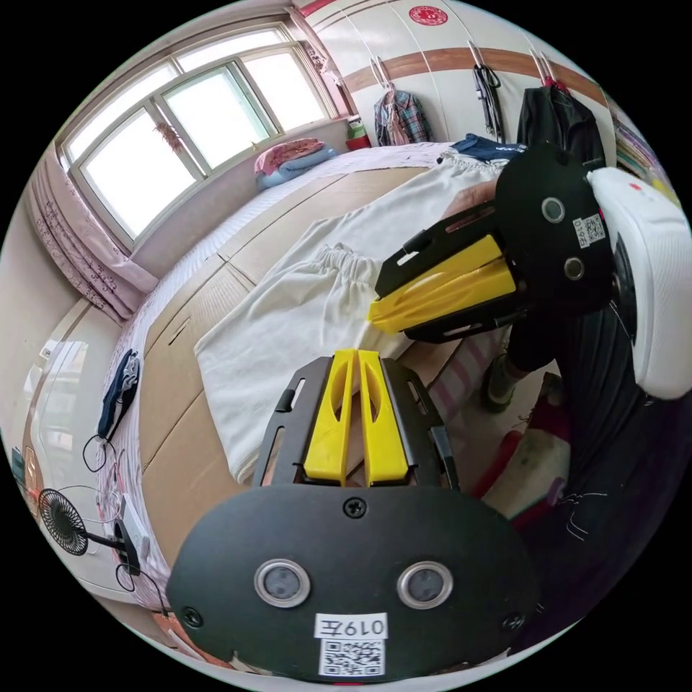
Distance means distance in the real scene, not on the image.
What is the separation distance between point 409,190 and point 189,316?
0.820 meters

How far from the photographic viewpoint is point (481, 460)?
0.690 m

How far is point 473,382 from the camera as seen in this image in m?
0.287

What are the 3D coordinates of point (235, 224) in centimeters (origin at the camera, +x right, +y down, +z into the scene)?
(-88.2, -97.7, 124.5)

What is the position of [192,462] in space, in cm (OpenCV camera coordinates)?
(-28.7, 20.4, 27.1)

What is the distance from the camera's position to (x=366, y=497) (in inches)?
1.94

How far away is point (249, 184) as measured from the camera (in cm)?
170.3

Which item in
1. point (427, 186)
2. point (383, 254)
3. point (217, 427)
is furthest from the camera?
point (427, 186)

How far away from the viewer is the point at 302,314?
331mm

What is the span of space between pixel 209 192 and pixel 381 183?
2225mm

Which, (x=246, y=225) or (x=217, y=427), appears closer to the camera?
(x=217, y=427)

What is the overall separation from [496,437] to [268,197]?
2255 mm

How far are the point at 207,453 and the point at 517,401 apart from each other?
113.0cm

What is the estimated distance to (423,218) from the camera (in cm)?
37.2

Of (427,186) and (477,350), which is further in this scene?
(427,186)

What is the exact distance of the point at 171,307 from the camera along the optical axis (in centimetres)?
77.8

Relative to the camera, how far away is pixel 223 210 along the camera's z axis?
171.3 centimetres

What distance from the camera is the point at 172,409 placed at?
0.370 metres

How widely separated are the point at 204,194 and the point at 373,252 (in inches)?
100.03

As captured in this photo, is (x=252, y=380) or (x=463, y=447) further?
(x=463, y=447)

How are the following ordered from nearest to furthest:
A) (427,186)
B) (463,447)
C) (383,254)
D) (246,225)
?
(383,254) < (427,186) < (463,447) < (246,225)

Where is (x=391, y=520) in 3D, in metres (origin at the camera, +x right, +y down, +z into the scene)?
(0.012, 0.046, 0.043)

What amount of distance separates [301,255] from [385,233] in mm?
199
